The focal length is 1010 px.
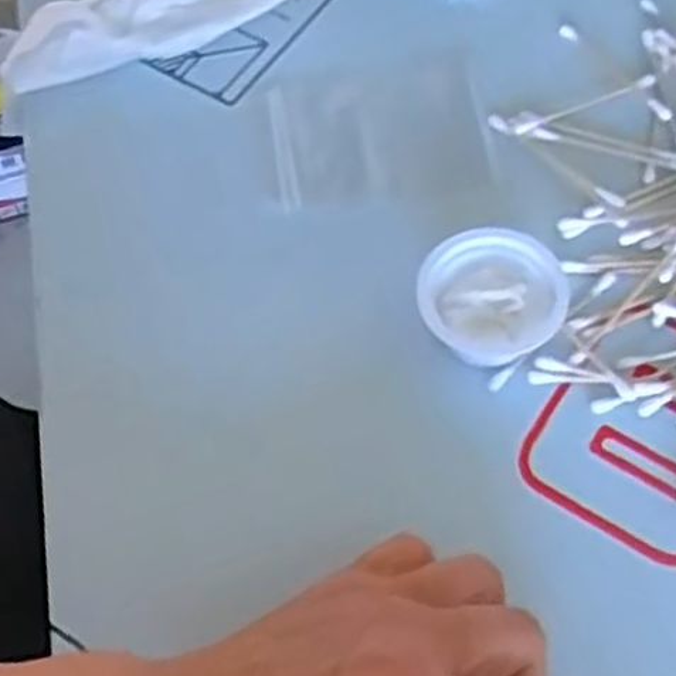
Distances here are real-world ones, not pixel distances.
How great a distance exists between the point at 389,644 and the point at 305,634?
0.087 ft

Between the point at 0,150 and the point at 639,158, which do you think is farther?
the point at 0,150

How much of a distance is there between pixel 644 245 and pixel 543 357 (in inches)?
2.57

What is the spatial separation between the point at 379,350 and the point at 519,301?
5.6 cm

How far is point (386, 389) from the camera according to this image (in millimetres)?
391

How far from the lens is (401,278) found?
1.351ft

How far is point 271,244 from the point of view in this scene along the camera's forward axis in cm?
42.7

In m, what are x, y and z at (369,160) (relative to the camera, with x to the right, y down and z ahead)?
(0.014, -0.078, 0.445)

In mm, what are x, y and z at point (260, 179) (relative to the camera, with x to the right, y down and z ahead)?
(-34, -69, 440)

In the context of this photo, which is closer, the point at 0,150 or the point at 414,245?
the point at 414,245

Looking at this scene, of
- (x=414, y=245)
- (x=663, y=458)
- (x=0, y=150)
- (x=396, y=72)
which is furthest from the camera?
(x=0, y=150)

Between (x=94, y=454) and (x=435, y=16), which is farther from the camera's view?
(x=435, y=16)

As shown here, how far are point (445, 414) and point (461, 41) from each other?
0.618 feet

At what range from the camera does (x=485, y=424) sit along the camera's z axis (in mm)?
387

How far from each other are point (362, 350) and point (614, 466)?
10.3 cm

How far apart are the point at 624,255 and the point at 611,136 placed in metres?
0.06

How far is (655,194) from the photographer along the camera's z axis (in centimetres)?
42.9

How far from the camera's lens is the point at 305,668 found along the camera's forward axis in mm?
286

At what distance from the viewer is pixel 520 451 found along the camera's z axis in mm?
382

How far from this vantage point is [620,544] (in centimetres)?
36.7

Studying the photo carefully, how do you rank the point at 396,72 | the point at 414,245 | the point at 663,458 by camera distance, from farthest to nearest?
1. the point at 396,72
2. the point at 414,245
3. the point at 663,458

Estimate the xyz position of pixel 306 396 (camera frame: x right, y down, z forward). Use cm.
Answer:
(-1.2, 2.2, 39.0)

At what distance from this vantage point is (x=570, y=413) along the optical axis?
0.39 metres
